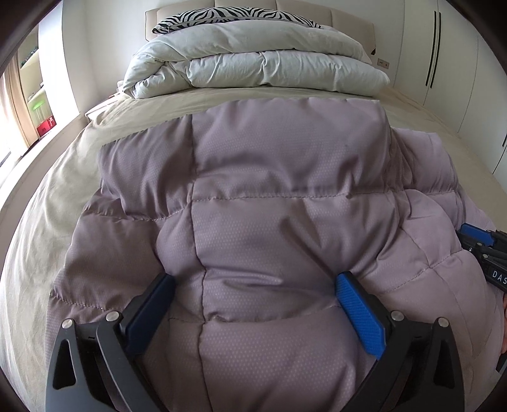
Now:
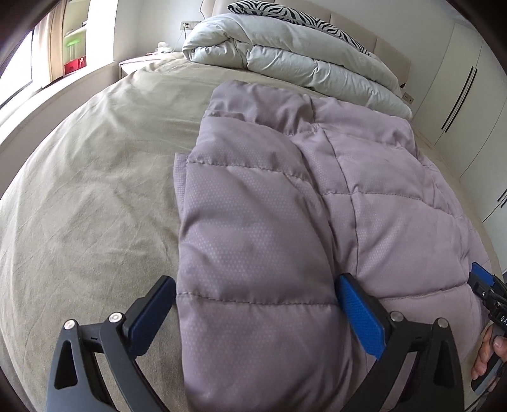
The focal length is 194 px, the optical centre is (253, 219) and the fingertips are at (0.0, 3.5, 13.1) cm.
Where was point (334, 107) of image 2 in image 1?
[220, 135]
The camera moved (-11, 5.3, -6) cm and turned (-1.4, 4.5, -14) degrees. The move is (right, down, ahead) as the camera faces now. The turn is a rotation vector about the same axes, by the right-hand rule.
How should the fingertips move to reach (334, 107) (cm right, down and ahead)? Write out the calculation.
Same point in image 1: (220, 135)
Lens distortion: too large to triangulate
Depth ≈ 17.7 cm
Right of the camera ≈ 8.9 cm
Down from the camera ≈ -12.4 cm
From the fingertips = (right, down, depth) − fingertips = (8.9, -12.4, 17.7) − (0.0, 3.5, 13.1) = (8.9, -15.9, 4.6) cm
Between the fingers? no
